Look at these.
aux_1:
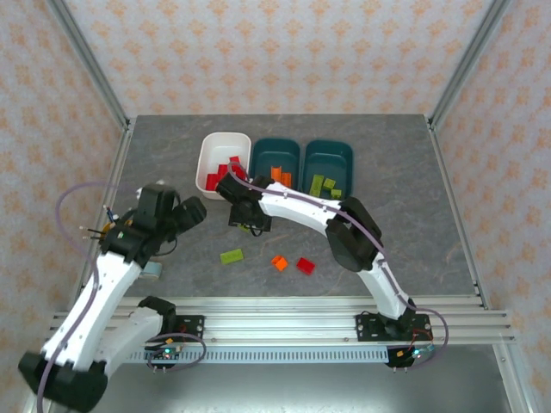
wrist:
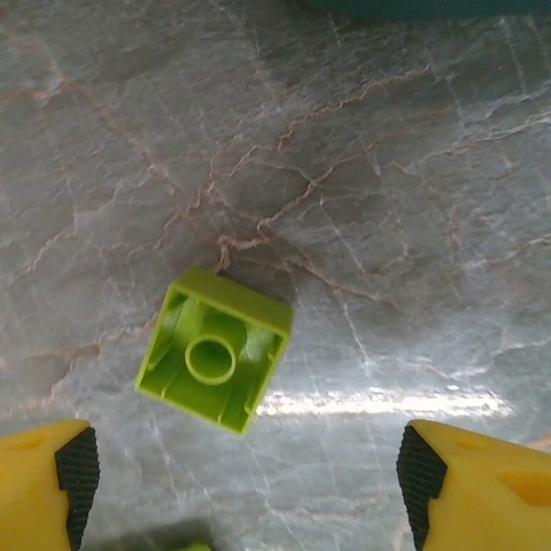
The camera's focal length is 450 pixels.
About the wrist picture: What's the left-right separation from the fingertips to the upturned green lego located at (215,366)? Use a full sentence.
Laterally, the upturned green lego located at (215,366) lies away from the gripper tips by 0.3 inches left.
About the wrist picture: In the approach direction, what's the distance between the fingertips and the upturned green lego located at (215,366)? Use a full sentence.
The upturned green lego located at (215,366) lies ahead of the gripper tips, along the gripper axis, by 1.0 inches.
